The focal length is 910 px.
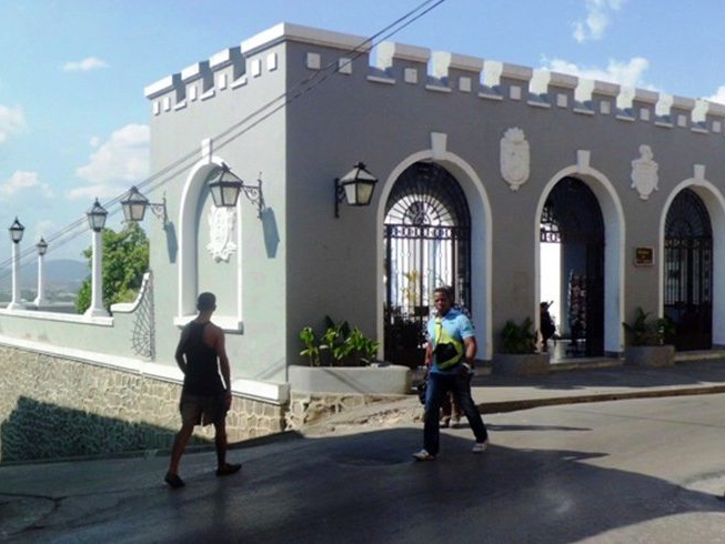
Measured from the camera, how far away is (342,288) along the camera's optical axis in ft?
43.6

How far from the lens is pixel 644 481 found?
25.5ft

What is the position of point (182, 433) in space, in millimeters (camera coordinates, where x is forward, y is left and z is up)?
(8297, 1634, -1468)

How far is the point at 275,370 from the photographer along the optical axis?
13020 millimetres

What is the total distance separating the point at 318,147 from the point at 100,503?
6444mm

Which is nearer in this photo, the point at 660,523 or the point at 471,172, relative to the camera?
the point at 660,523

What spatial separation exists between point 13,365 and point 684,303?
15.8m

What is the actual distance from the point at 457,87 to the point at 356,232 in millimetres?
3053

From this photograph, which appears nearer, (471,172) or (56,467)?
(56,467)

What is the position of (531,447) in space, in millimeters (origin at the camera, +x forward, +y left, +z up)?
(9321, -1729, -1802)

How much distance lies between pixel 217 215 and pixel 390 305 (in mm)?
3156

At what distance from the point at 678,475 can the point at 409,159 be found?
7.19 metres

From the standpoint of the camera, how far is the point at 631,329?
16.5m

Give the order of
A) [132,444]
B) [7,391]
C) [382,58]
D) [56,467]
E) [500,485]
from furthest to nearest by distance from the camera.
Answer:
1. [7,391]
2. [132,444]
3. [382,58]
4. [56,467]
5. [500,485]

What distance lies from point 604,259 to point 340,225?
19.4ft

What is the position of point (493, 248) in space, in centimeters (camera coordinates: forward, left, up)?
(1486, -214, 39)

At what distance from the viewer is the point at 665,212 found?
17198mm

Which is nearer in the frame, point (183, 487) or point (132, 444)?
point (183, 487)

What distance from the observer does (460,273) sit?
15.1m

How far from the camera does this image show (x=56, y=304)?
1199 inches

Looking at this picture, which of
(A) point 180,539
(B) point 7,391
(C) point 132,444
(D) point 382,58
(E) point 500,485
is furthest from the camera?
(B) point 7,391

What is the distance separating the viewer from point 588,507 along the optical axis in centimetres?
689

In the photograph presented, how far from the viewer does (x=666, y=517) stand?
667cm
